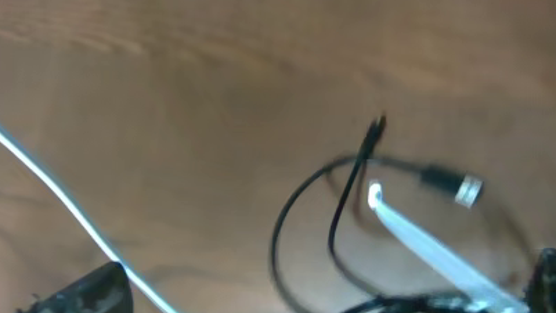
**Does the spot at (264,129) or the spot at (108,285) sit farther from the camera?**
The spot at (264,129).

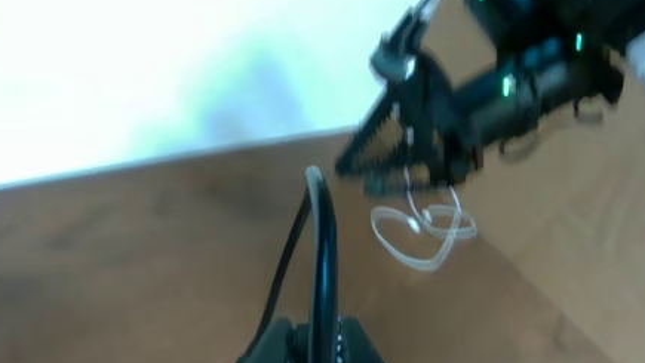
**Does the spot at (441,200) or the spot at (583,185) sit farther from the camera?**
The spot at (441,200).

